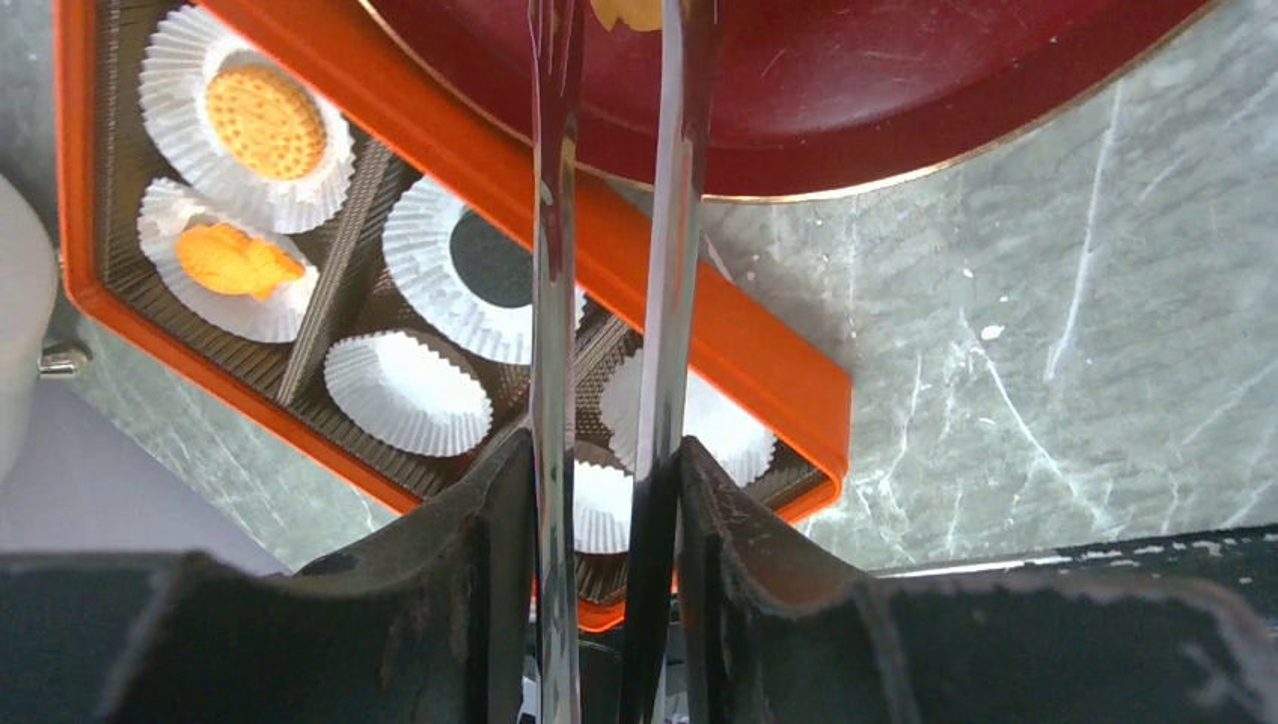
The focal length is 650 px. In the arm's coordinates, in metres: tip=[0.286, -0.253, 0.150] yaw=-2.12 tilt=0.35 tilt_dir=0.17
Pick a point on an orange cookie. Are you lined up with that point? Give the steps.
Orange cookie: at (264, 113)
Where the gripper would land: (707, 214)
Error right in the picture ≈ -0.183 m
Error up in the picture ≈ 0.030 m
Picture right, in the arm's axes = (cos(yaw), sin(yaw)) = (cos(-2.12), sin(-2.12)) = (-0.522, -0.853)
Picture up, in the arm's axes = (-sin(yaw), cos(yaw)) = (0.853, -0.522)
Move = error right × picture right + error up × picture up = -0.183 × (-0.522, -0.853) + 0.030 × (0.853, -0.522) = (0.121, 0.140) m
Target = tip + move = (0.286, -0.253) + (0.121, 0.140) = (0.407, -0.113) m
Distance to move = √(0.121² + 0.140²) = 0.185 m
Lined up (within 0.02 m)? 0.185 ≥ 0.02, so no
